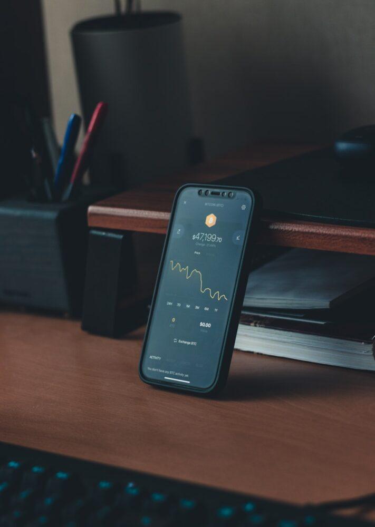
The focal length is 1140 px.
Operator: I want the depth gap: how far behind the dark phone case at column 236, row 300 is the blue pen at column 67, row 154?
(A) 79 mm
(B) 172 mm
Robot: B
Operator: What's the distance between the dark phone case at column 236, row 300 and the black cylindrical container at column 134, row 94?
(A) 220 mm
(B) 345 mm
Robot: B
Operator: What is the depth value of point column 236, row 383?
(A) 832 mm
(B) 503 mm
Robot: A
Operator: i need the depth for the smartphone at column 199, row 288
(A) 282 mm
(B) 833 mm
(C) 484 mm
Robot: B
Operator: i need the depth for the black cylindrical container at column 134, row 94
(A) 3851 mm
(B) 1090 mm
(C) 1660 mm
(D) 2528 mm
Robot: B
